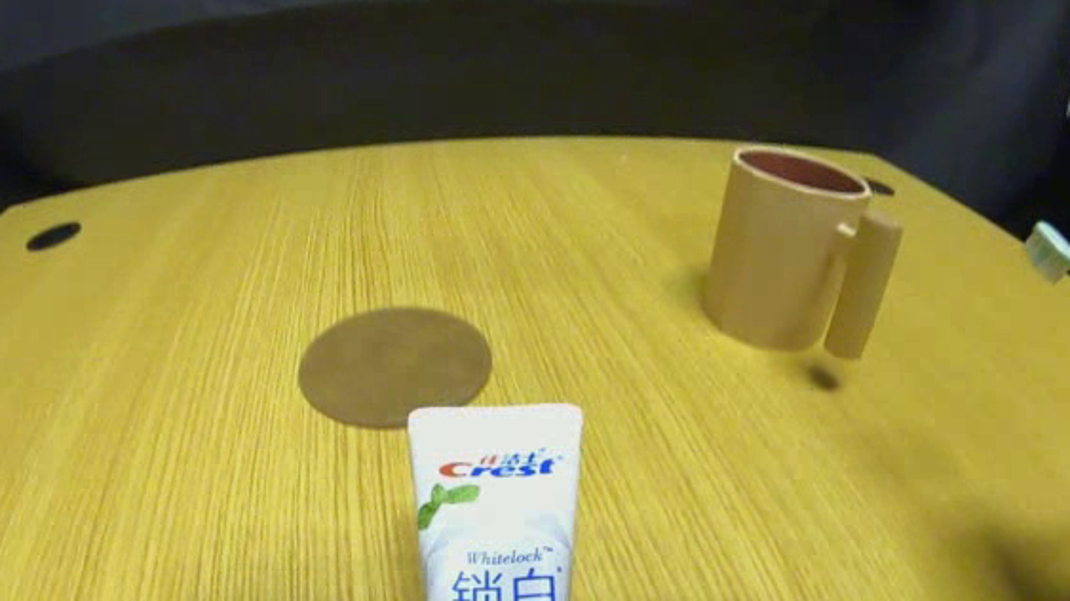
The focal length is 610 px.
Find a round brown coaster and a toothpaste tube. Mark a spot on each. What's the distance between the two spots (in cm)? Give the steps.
Round brown coaster: at (396, 360), depth ~ 31.3 cm
Toothpaste tube: at (487, 451), depth ~ 11.8 cm
Offset in the image plane ~ 6.1 cm
Depth offset = 31.3 - 11.8 = 19.5 cm
Straight-line distance = sqrt(offset in the image plane**2 + depth offset**2) = sqrt(6.1**2 + 19.5**2) = 20.4 cm
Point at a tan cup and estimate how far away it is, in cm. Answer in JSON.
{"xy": [808, 242], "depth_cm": 27.0}
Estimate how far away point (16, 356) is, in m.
0.31
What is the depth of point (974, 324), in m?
0.36
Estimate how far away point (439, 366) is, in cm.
31.0
